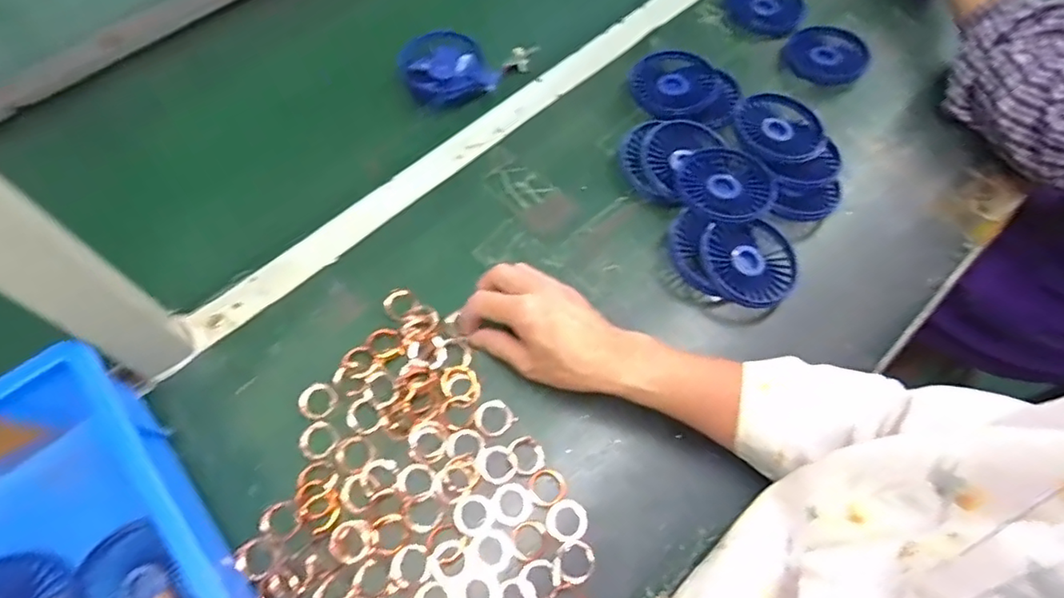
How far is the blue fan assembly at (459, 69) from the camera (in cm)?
63.6
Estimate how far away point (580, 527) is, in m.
0.429
